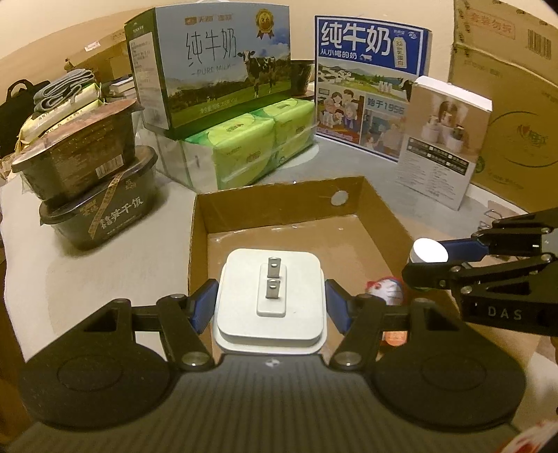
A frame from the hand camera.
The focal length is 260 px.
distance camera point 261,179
43.0 cm.
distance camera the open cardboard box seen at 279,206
32.3 cm.
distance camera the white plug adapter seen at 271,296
12.3 cm.
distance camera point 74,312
23.7 cm.
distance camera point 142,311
8.5 cm.
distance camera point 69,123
27.6 cm.
